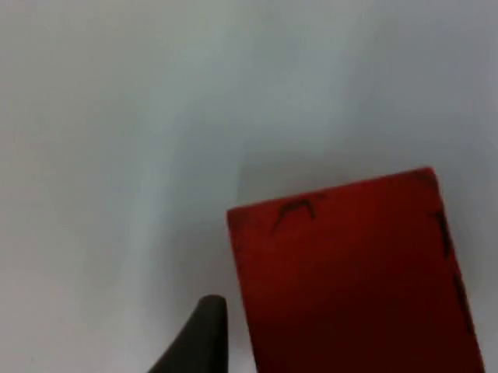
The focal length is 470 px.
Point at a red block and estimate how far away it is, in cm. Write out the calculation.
Pixel: (350, 280)
Edge pixels: (246, 313), (459, 269)
Size in pixels = √((459 − 246)² + (313 − 269)²) = 217 px
Real size ≈ 4.7 cm
Depth = focal length × real size / size in pixels = 470 × 4.7 / 217 = 10.2 cm
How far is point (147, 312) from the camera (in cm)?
15.4
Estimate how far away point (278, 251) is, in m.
0.105
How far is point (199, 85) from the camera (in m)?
0.160
